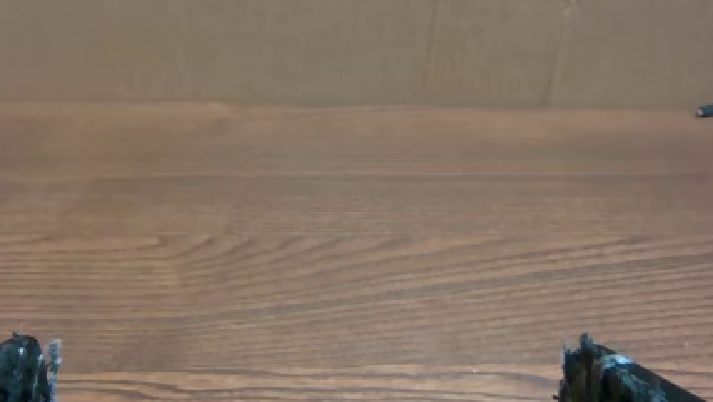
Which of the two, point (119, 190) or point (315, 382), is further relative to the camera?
point (119, 190)

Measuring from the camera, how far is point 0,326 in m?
0.30

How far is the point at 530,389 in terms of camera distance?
11.99 inches

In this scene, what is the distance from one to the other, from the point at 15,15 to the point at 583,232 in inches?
22.86

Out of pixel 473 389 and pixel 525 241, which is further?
pixel 525 241

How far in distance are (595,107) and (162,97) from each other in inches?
19.81

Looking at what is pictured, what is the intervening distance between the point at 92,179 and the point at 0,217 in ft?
0.25

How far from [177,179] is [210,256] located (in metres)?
0.11

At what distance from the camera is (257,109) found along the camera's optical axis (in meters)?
0.59

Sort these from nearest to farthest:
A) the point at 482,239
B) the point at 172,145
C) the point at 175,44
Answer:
the point at 482,239
the point at 172,145
the point at 175,44

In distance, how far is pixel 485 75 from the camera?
2.049ft

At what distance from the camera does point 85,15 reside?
53.6 centimetres

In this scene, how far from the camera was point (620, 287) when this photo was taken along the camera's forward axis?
38.2 centimetres

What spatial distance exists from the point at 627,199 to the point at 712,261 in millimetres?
84

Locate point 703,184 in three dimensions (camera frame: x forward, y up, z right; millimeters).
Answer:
(512, 16, 314)

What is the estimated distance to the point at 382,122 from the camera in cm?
57.9

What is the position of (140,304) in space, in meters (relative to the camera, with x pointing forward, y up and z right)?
(0.331, -0.064, -0.135)

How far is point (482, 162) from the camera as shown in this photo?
518 mm

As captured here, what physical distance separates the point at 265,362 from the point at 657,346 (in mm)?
234

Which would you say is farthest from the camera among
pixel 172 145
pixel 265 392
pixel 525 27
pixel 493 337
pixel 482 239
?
pixel 525 27

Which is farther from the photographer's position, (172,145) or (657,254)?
(172,145)

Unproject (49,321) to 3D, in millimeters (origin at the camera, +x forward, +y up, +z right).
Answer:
(313, -72, -184)

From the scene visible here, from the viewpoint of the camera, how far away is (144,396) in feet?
0.91
